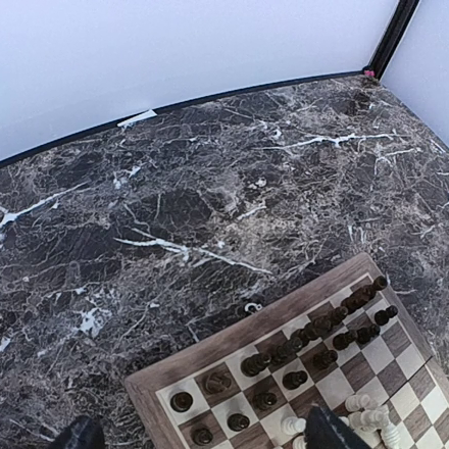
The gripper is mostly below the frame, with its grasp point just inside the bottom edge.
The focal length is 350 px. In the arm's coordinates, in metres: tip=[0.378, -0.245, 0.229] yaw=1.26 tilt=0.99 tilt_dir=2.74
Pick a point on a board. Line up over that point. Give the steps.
Board: pixel (393, 367)
Spot straight below the gripper: (174, 439)
Gap right in the image ≈ 0.216 m
Gap up in the image ≈ 0.051 m
Image right, in the arm's axes = (cos(yaw), sin(yaw)) = (cos(1.26), sin(1.26)) = (0.306, 0.952)
Image up, in the arm's axes = (-sin(yaw), cos(yaw)) = (-0.952, 0.306)
Move = gap right · image right + gap up · image up = 0.216 · (0.306, 0.952) + 0.051 · (-0.952, 0.306) = (0.018, 0.221) m
Target = tip + move = (0.378, -0.245) + (0.018, 0.221) = (0.396, -0.024) m
Distance to move = √(0.018² + 0.221²) = 0.222 m
Lined up to begin with (within 0.02 m)? 0.222 ≥ 0.02, so no
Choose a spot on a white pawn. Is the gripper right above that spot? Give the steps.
White pawn: pixel (293, 426)
Spot straight below the gripper: (174, 439)
Gap right in the image ≈ 0.096 m
Gap up in the image ≈ 0.007 m
Image right, in the arm's axes = (cos(yaw), sin(yaw)) = (cos(1.26), sin(1.26)) = (0.306, 0.952)
Image up, in the arm's axes = (-sin(yaw), cos(yaw)) = (-0.952, 0.306)
Move = gap right · image right + gap up · image up = 0.096 · (0.306, 0.952) + 0.007 · (-0.952, 0.306) = (0.023, 0.094) m
Target = tip + move = (0.378, -0.245) + (0.023, 0.094) = (0.401, -0.151) m
Distance to move = √(0.023² + 0.094²) = 0.097 m
Lined up (within 0.02 m)? 0.097 ≥ 0.02, so no
